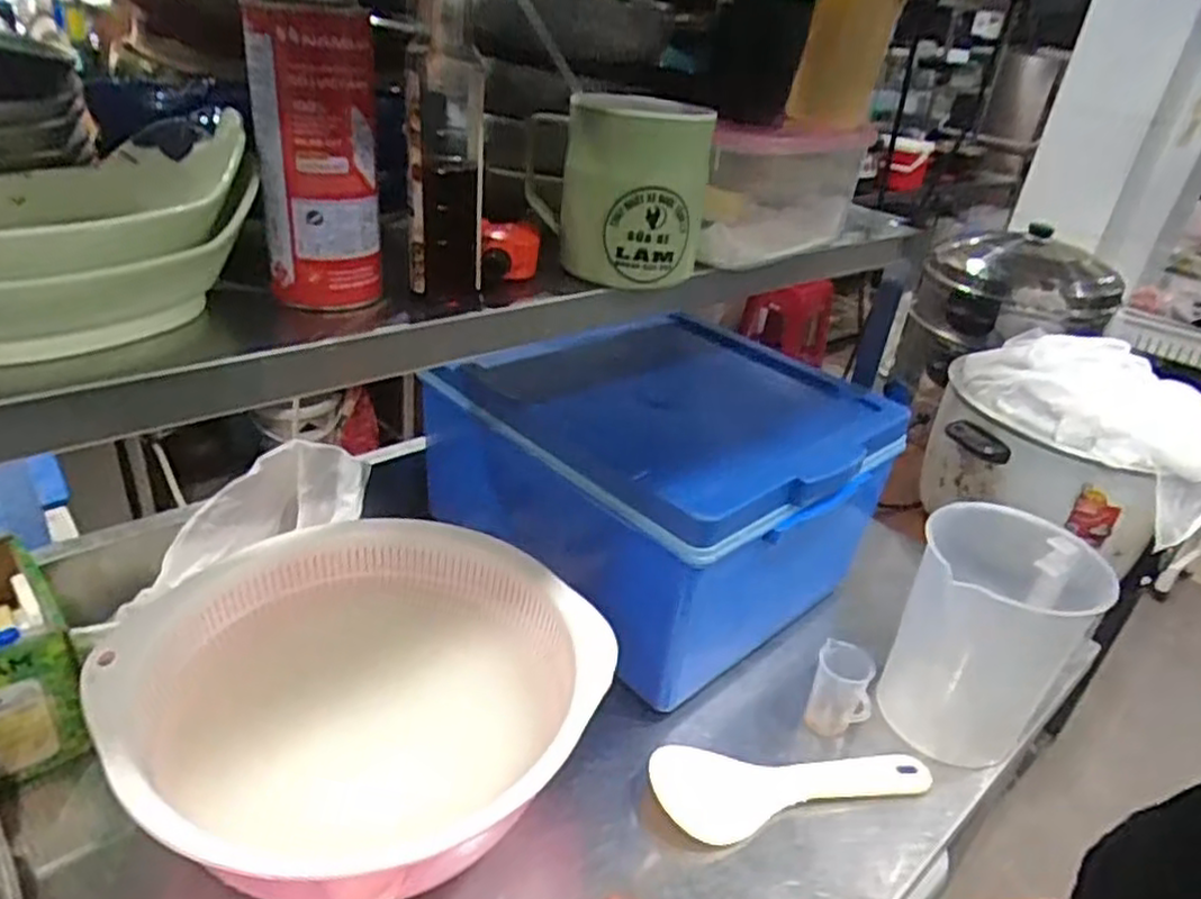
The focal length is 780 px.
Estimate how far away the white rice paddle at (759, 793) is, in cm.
72.3
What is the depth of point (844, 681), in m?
0.748
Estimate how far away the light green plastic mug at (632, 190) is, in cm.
55.5
